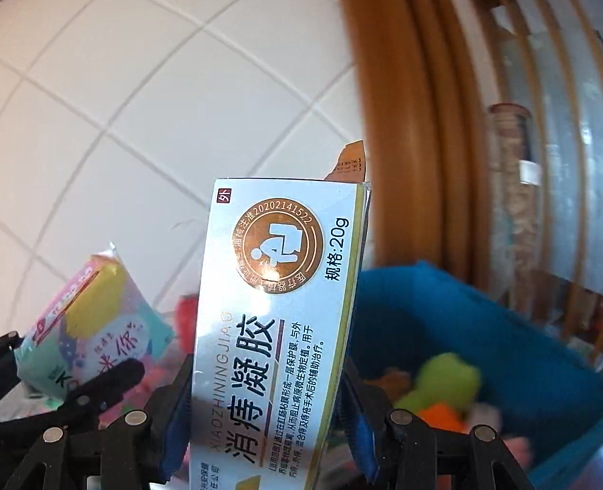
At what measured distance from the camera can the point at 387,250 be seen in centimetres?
84.3

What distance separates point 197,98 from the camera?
71.2 cm

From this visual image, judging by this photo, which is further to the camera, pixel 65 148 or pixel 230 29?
pixel 230 29

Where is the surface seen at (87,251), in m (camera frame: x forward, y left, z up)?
(0.672, 0.596, -0.001)

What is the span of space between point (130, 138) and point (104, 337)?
74.0cm

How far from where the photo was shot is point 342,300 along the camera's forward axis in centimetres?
7.5

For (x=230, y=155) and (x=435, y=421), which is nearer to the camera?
(x=435, y=421)

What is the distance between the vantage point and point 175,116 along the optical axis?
70.2 cm

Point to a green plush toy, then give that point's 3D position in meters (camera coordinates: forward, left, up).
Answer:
[447,382], at (0.384, -0.235, -0.203)

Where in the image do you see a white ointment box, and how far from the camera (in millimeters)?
(275, 363), 77 millimeters

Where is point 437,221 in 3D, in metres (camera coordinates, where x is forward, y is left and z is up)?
(0.832, -0.414, 0.081)

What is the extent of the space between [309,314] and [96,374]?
120mm

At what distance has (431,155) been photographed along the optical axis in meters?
0.79

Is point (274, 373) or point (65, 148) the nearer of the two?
point (274, 373)

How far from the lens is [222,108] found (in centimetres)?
74.0

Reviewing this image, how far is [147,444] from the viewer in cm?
5.6

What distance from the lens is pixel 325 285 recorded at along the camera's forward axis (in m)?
0.08

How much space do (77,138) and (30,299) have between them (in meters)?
0.52

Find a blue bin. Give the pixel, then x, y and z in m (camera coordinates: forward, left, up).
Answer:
(490, 329), at (0.397, -0.314, -0.125)

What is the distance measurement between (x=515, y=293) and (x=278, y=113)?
43.61 inches
